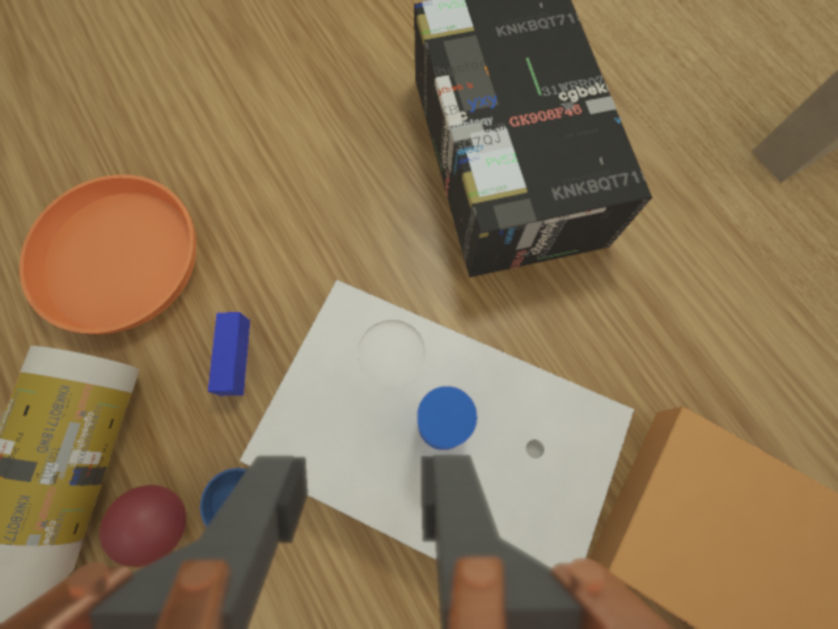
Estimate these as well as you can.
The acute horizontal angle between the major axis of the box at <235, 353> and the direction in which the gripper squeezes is 90°.
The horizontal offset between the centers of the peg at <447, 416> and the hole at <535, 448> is 5.3 cm.
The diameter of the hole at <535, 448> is 1.1 cm.
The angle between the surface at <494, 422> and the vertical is 90°.
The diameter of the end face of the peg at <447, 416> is 2.9 cm.
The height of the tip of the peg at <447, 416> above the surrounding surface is 5.0 cm.
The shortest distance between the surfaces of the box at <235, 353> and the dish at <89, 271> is 3.4 cm.
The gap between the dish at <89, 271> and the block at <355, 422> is 9.9 cm.
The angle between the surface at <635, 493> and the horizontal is 90°.
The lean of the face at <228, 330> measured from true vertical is 90°.
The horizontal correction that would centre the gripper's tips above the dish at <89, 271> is 24.4 cm.
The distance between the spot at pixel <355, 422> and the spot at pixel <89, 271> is 22.1 cm.
